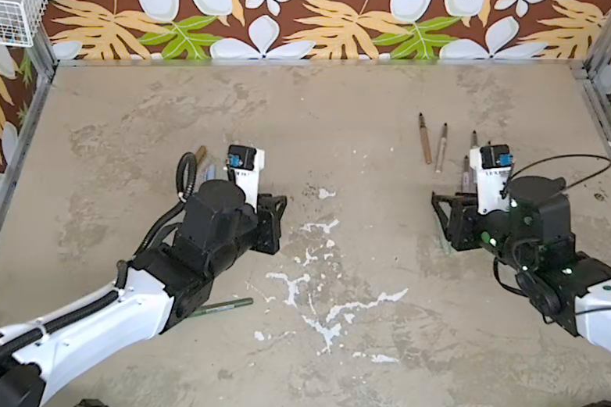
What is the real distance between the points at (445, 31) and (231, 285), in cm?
67.6
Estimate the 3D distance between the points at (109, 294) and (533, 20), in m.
0.999
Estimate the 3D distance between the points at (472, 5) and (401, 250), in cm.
52.1
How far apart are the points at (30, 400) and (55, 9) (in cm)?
89.3
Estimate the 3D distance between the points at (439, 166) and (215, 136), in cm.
42.9
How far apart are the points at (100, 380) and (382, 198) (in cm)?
53.3
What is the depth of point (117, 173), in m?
1.052
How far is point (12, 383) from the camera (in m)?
0.429
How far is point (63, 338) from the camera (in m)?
0.489
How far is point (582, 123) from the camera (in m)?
1.158
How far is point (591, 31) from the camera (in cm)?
120.4
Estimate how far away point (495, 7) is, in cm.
115.7
